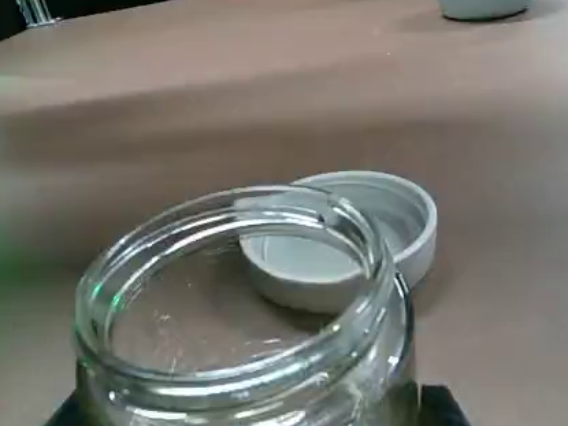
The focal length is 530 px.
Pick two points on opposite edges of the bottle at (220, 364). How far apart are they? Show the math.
Actual size: about 8.4 cm
Opposite edges: (77, 373), (412, 352)
Size in pixels = sqrt((412 - 77)^2 + (373 - 352)^2) = 336 px
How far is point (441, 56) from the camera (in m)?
0.47
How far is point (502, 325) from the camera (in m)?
0.19
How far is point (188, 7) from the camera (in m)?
1.02
